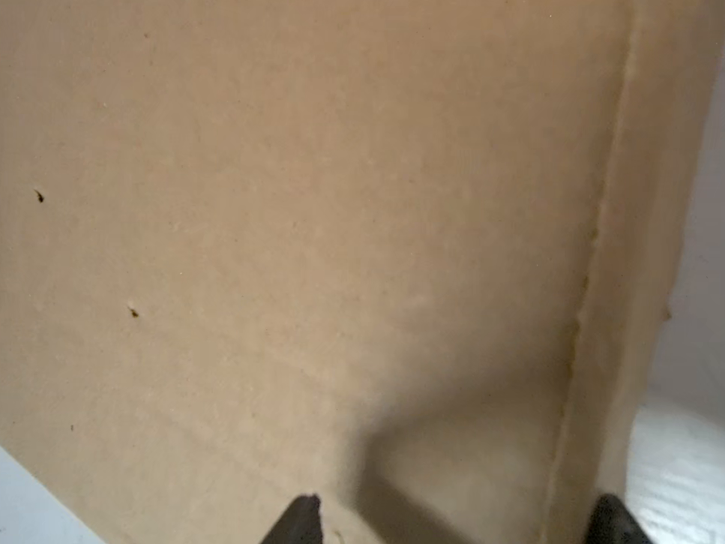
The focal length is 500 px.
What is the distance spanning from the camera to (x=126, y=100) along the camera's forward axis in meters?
0.142

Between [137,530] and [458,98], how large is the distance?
5.66 inches

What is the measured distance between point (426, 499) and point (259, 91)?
82 mm

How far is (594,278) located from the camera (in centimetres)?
7.1

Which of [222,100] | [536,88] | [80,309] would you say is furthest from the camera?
[80,309]

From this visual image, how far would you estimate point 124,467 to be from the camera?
0.526 feet

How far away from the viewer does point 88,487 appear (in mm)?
177

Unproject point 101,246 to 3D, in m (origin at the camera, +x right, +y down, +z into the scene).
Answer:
(-0.070, -0.007, 0.157)

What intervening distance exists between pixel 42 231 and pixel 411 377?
0.458 feet

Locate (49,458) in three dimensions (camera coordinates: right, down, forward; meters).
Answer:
(-0.100, 0.056, 0.194)

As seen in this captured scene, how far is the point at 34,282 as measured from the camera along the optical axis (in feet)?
0.610

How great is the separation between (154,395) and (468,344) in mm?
94

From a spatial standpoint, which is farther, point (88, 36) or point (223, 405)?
point (88, 36)

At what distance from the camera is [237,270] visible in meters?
0.119

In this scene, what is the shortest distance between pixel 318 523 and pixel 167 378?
6.0 centimetres

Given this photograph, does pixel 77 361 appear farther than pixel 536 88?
Yes

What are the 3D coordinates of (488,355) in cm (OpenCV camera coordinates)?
(2.2, 1.3, 8.4)

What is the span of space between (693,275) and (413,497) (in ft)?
0.242

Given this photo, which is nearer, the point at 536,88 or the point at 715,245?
the point at 536,88

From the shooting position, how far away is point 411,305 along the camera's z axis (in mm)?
92

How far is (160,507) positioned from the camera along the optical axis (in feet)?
0.493

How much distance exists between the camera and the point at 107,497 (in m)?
0.169

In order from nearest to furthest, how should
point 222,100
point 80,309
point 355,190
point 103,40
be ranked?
point 355,190 → point 222,100 → point 103,40 → point 80,309
